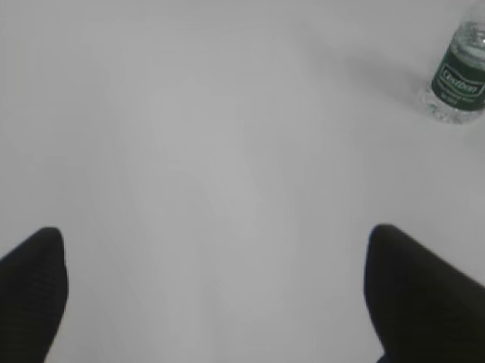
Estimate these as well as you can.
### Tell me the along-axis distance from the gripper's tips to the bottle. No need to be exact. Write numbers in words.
Three hundred forty millimetres.

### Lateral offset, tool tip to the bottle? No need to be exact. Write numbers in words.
Right: two hundred forty-eight millimetres.

